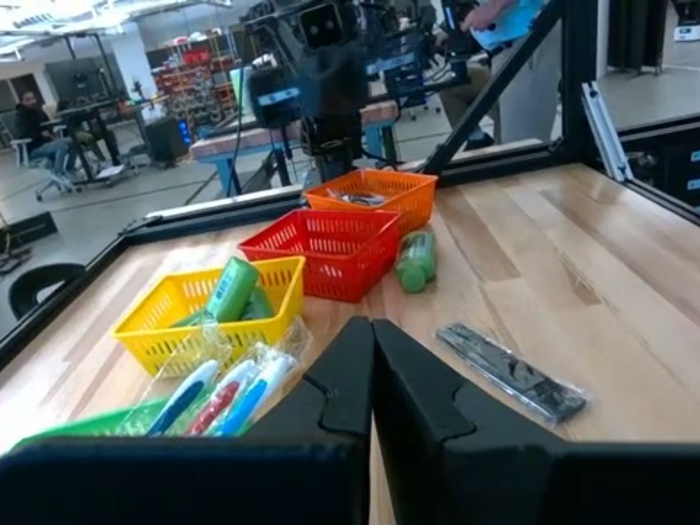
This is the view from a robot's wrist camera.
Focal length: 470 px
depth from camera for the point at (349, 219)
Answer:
roughly 55.8 centimeters
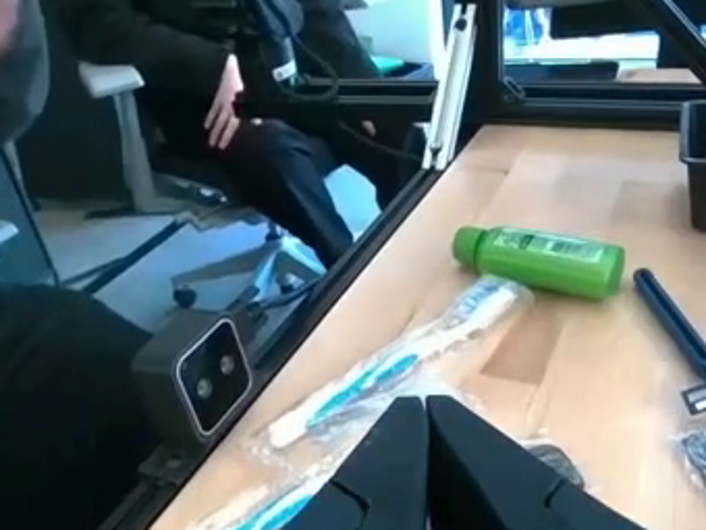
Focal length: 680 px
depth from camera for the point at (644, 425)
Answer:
roughly 28.8 centimeters
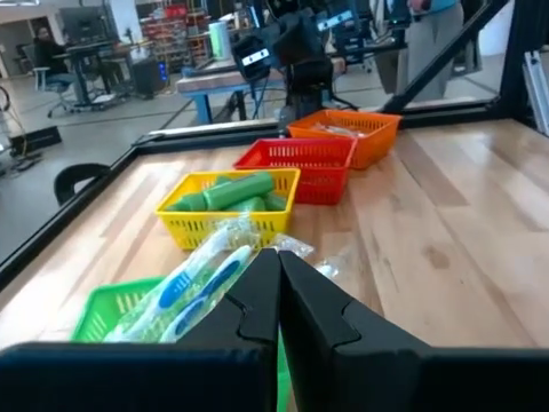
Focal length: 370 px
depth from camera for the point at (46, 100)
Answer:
roughly 408.4 centimeters
